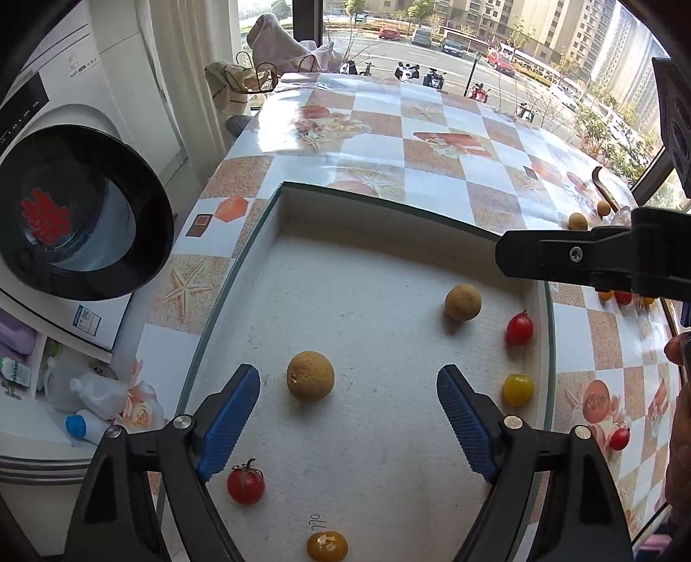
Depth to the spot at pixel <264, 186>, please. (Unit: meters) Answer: 0.223 meters or so.
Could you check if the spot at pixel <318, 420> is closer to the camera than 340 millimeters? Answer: yes
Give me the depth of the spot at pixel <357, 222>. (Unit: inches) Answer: It's roughly 7.6 inches from the lens.
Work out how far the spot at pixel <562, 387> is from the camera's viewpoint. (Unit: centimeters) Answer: 15.6 centimeters from the camera.
